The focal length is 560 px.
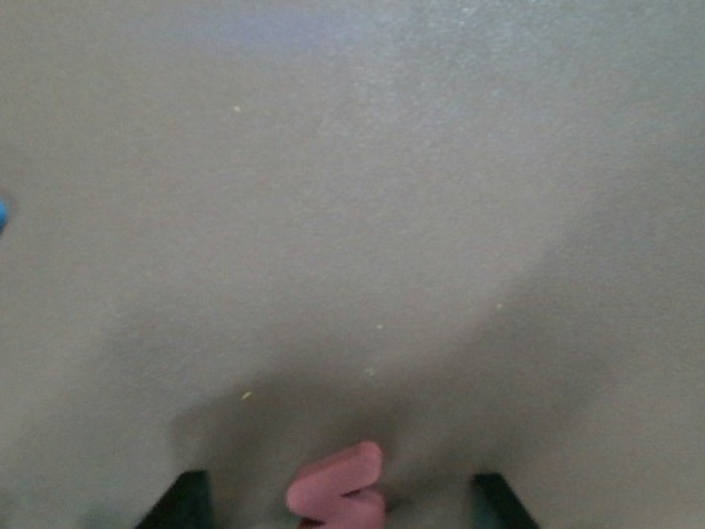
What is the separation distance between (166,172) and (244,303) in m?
0.04

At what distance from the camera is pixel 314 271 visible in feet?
0.46

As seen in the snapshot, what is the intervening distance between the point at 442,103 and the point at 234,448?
102 mm

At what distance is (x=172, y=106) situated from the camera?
0.459 ft

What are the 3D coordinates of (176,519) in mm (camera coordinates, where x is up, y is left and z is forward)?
(-59, 40, 129)

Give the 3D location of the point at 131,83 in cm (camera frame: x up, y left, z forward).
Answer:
(4.4, 5.3, 14.0)

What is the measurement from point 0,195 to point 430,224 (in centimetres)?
10.8

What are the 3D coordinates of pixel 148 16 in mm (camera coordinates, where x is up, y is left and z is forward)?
(59, 49, 138)

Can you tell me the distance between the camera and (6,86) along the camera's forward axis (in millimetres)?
143

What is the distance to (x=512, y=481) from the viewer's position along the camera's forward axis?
14.2 centimetres

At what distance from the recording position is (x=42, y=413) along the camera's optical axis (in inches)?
5.94

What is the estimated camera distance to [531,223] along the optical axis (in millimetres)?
135

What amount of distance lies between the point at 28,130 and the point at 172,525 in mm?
102

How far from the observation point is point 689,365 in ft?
0.44

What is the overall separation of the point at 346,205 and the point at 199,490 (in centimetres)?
8.3

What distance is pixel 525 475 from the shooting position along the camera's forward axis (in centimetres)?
14.1

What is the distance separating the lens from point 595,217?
13.4 centimetres

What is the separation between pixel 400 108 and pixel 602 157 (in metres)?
0.05
